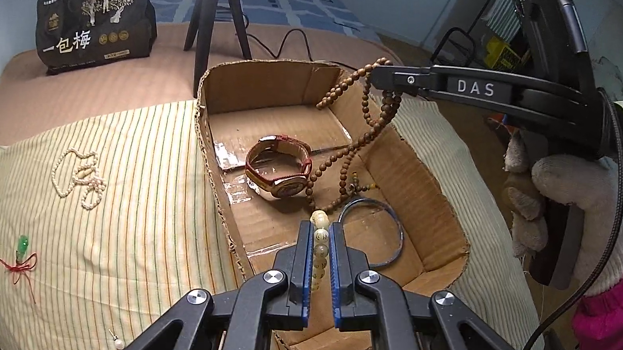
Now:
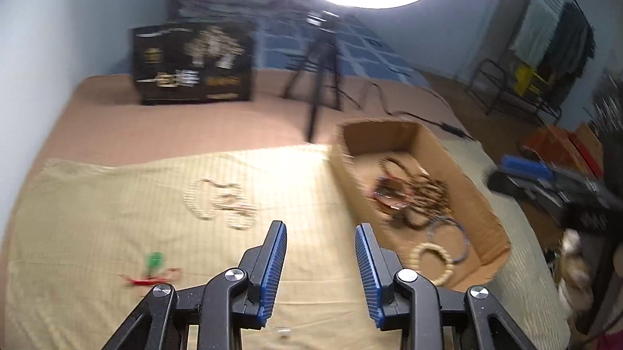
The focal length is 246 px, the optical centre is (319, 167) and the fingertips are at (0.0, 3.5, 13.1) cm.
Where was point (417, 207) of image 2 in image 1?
[326, 183]
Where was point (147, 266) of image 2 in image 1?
[18, 251]
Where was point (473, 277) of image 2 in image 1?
[417, 286]
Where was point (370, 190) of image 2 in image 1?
[246, 156]
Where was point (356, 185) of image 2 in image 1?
[204, 149]
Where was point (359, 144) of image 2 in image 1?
[244, 95]
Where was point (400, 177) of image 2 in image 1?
[302, 139]
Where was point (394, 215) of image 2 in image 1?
[284, 194]
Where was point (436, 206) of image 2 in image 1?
[356, 183]
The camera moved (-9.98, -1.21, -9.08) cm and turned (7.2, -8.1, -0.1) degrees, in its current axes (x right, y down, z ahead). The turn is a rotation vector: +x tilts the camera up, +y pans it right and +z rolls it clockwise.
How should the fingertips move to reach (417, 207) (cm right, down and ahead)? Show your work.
In image 1: (326, 183)
Lens distortion: too large to triangulate
Depth by eye ≈ 32.6 cm
Right of the camera ≈ 14.0 cm
Down from the camera ≈ 5.7 cm
Offset = (right, down, depth) - fingertips = (14.0, 5.7, 32.6) - (0.0, 3.5, 13.1) = (14.0, 2.2, 19.5) cm
Would closing now pinch that exact spot? no
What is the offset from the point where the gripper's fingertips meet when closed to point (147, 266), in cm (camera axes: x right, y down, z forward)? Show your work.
In image 1: (18, 251)
Lens distortion: too large to triangulate
Depth by eye ≈ 19.8 cm
Right of the camera ≈ -18.3 cm
Down from the camera ≈ 10.6 cm
Offset = (right, down, depth) - fingertips = (-18.3, 10.6, 19.8) - (0.0, 3.5, 13.1) = (-18.3, 7.1, 6.7) cm
Would closing now pinch that exact spot? no
